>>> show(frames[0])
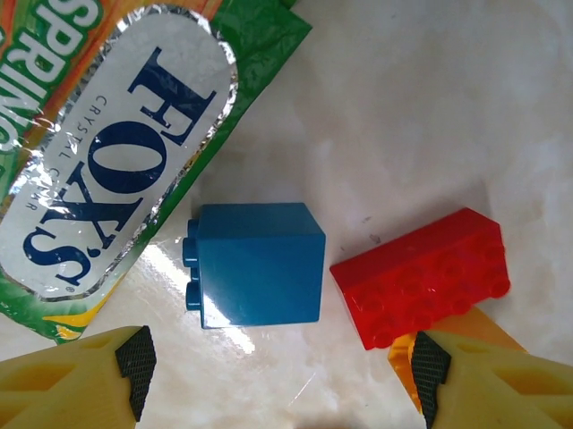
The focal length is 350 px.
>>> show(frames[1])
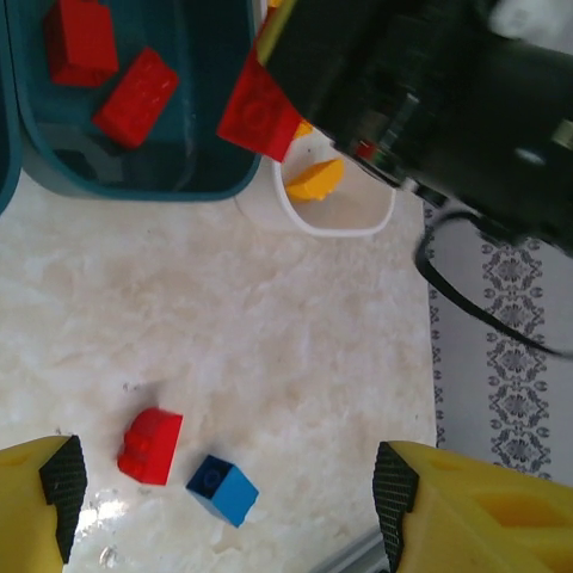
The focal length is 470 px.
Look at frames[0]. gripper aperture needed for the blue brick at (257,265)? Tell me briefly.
Approximately 4 centimeters.
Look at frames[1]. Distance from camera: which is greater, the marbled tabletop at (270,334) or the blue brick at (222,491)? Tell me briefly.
Farther: the marbled tabletop
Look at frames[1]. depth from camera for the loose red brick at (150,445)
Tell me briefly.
Somewhere near 30 centimeters.
